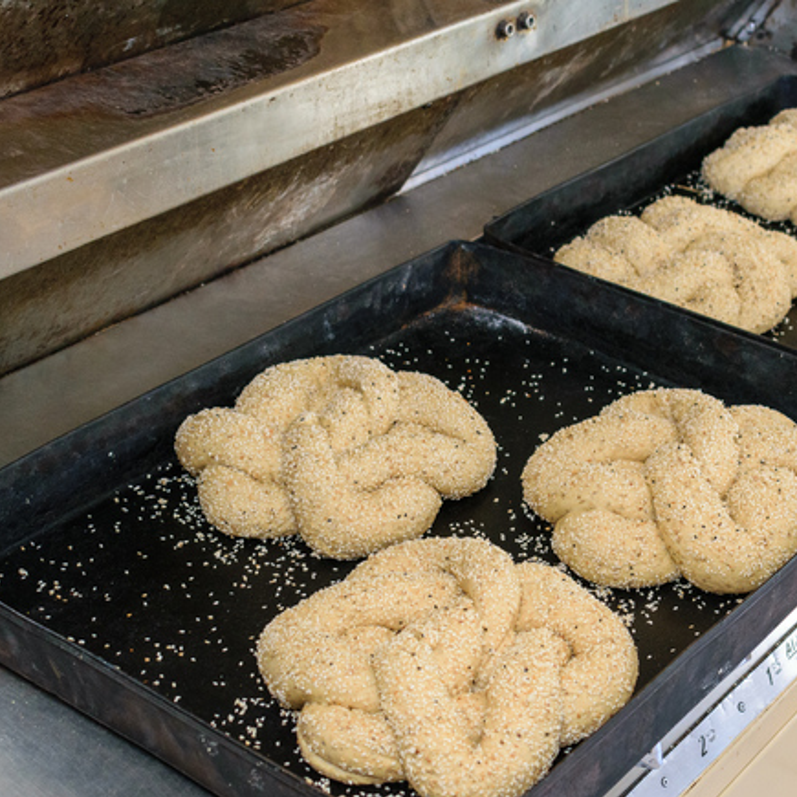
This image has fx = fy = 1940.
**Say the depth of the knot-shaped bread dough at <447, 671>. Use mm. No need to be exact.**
The estimated depth of the knot-shaped bread dough at <447, 671> from the camera is 1083 mm.

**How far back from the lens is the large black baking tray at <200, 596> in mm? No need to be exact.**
In this image, the depth of the large black baking tray at <200, 596> is roughly 1165 mm.

